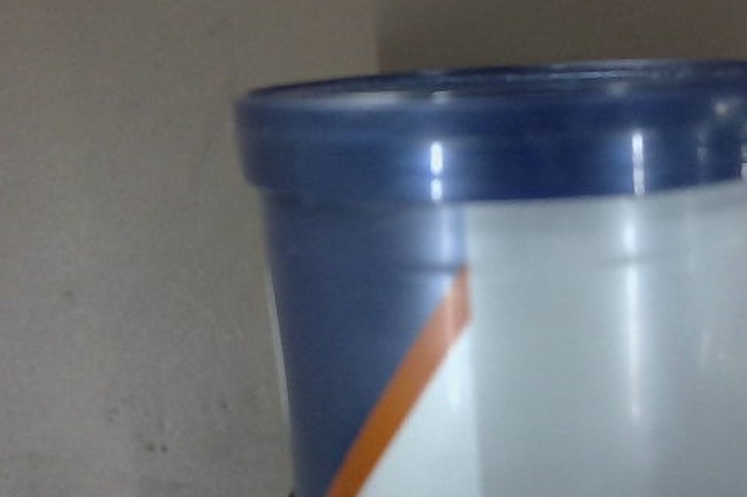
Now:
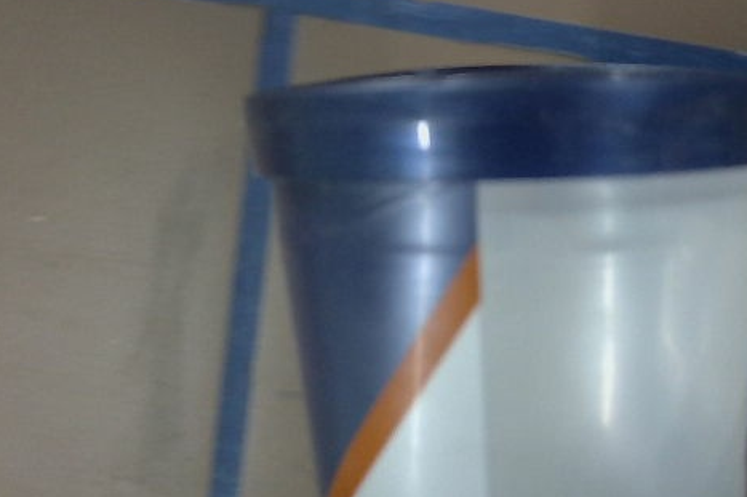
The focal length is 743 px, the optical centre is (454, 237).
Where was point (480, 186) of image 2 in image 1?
moved
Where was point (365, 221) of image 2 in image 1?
moved
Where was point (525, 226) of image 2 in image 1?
moved
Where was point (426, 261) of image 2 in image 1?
moved
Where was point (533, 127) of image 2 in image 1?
moved
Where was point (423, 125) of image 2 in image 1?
moved
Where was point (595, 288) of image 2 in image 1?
moved
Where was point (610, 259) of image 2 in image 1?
moved
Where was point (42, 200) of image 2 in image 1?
out of view
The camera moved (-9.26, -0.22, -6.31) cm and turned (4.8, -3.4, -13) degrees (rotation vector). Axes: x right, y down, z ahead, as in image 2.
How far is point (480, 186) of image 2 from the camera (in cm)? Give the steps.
Same point in image 1: it moved, so can't triangulate
Depth by eye ~ 8.4 cm
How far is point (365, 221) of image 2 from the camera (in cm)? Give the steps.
Same point in image 1: it moved, so can't triangulate
Depth by eye ~ 8.9 cm
